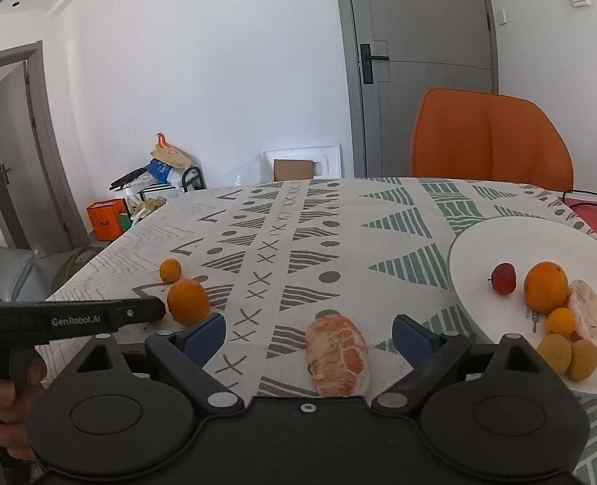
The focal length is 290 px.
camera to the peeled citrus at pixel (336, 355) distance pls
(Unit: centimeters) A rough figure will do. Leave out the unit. 17
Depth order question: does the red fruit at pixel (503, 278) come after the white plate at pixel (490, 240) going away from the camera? no
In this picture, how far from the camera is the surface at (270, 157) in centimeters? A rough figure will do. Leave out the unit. 172
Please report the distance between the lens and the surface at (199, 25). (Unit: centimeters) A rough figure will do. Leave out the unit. 135
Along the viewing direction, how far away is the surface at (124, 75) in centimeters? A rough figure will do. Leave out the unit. 157
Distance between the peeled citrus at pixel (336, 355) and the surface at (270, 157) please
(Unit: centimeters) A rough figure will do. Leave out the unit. 167
